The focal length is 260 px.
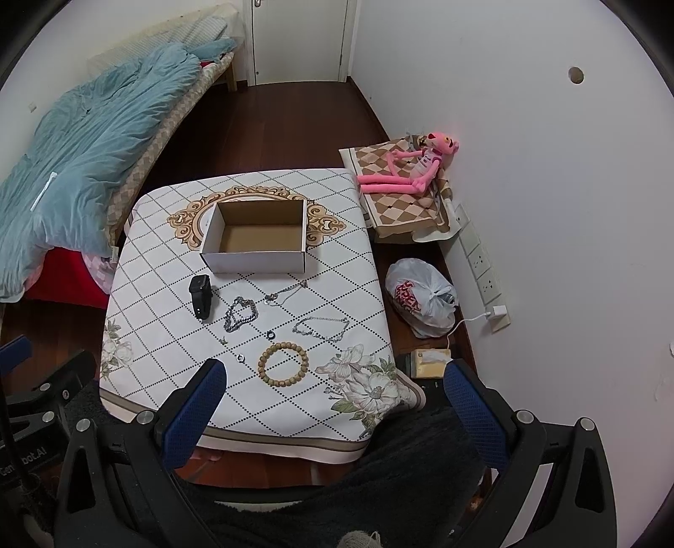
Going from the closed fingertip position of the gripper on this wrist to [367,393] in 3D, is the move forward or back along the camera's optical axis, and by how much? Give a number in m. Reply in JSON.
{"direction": "forward", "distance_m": 0.254}

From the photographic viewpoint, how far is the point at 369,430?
0.362m

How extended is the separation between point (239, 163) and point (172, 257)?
1004 millimetres

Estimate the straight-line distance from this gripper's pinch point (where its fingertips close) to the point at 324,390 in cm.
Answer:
28.1

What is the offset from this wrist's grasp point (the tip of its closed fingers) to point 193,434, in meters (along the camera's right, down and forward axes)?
(-0.051, 0.016, -0.057)

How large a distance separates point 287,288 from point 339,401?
0.210m

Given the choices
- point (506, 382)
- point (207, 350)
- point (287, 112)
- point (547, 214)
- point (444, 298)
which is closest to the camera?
point (207, 350)

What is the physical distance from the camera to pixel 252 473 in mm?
641

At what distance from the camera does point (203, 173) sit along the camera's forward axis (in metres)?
1.187

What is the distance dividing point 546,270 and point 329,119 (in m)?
1.607

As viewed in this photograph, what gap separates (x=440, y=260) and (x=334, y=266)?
648mm

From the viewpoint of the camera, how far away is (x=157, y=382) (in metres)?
0.351

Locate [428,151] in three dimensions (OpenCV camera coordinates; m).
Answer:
(0.339, -0.486, 0.804)

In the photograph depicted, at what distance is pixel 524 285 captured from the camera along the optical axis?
1.800ft

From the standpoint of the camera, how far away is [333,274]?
0.474m

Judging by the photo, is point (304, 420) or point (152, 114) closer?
point (304, 420)

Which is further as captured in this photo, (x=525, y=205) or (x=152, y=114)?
(x=152, y=114)

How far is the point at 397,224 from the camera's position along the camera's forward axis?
835 mm

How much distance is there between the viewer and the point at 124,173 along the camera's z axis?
54.0cm

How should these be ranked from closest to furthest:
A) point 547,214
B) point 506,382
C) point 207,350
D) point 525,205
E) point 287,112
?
point 207,350 < point 547,214 < point 525,205 < point 506,382 < point 287,112

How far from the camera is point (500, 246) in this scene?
628 mm

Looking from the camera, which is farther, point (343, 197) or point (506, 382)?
point (506, 382)

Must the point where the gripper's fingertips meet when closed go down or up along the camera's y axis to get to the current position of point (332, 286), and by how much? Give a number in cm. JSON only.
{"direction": "up", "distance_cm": 3.7}

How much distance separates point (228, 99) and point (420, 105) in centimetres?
167.3

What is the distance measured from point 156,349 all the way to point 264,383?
214mm

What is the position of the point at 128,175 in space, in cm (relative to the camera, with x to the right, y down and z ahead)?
(-64.6, -34.9, 56.7)

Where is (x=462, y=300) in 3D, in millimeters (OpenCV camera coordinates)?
(456, 48, 850)
